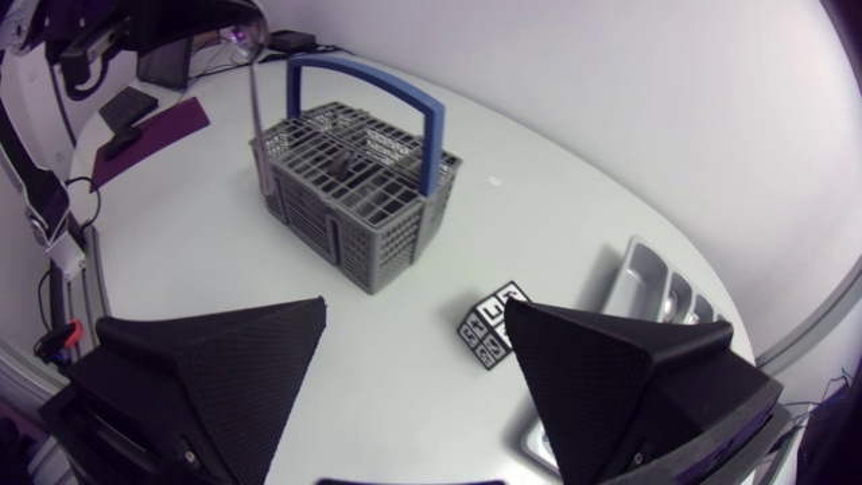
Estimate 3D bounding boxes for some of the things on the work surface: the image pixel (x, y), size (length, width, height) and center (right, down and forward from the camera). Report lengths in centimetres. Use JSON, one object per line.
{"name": "gray cutlery basket", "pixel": [369, 196], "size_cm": [28.5, 18.7, 15.9], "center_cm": [-11.0, -10.0, 36.5]}

